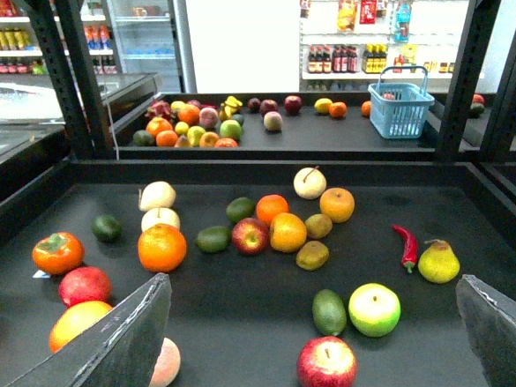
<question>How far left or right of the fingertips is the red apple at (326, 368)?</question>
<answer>2 inches to the right.</answer>
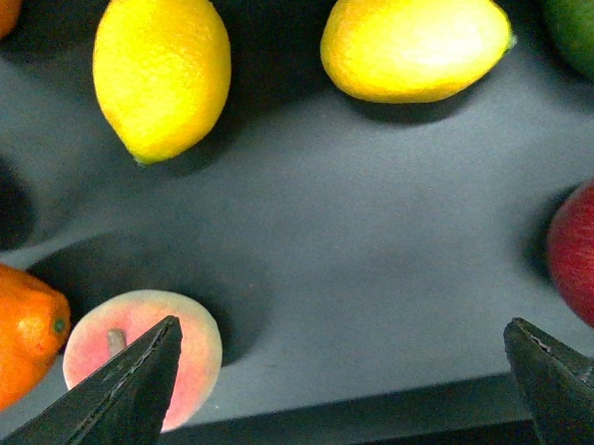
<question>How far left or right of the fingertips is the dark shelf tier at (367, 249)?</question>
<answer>1 inch to the right.</answer>
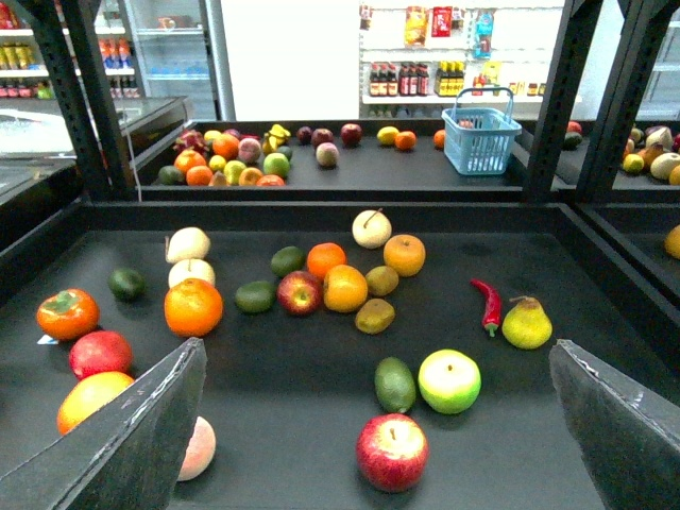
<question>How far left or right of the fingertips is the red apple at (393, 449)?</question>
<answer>2 inches to the right.</answer>
